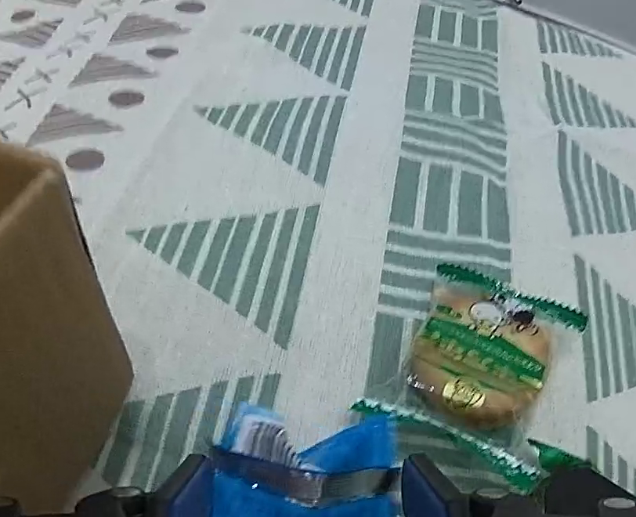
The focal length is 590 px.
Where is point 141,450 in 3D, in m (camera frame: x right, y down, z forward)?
(-0.055, 0.059, 0.168)

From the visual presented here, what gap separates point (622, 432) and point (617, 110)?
0.220 metres

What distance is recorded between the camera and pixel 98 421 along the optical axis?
5.38 inches

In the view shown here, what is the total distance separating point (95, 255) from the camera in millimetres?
212

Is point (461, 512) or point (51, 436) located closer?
point (461, 512)

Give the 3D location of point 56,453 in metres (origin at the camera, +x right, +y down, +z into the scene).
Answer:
(-0.061, 0.045, 0.121)

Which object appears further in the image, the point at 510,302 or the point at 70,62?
the point at 70,62

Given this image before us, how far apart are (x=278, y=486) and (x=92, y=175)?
159mm

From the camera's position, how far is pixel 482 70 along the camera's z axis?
329 mm

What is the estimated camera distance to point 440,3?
0.374 meters

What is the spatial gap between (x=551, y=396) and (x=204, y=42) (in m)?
0.254

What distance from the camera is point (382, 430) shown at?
0.156 meters

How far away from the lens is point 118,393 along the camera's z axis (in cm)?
14.4

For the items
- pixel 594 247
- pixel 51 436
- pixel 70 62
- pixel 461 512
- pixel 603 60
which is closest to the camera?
pixel 461 512

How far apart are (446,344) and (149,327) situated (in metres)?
0.102

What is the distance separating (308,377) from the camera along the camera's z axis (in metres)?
0.195

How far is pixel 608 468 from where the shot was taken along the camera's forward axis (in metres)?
0.183

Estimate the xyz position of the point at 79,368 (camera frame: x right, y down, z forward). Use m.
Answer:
(-0.054, 0.024, 0.123)

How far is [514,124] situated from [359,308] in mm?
153

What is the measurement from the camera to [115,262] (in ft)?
0.694

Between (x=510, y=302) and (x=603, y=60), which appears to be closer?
(x=510, y=302)

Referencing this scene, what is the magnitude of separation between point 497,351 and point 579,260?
8.5 cm

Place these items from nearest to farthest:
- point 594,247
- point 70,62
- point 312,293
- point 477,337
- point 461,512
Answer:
1. point 461,512
2. point 477,337
3. point 312,293
4. point 594,247
5. point 70,62
